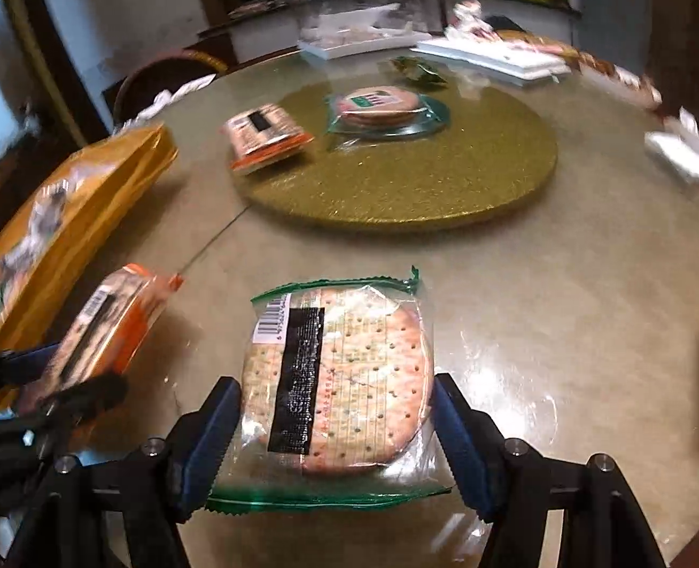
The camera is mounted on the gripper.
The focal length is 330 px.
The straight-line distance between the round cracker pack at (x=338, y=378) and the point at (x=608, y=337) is 17 cm.
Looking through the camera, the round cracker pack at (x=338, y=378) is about 11 cm away.
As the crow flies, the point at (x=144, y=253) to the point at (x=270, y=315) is 21 cm.
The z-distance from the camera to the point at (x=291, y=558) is 11 cm.
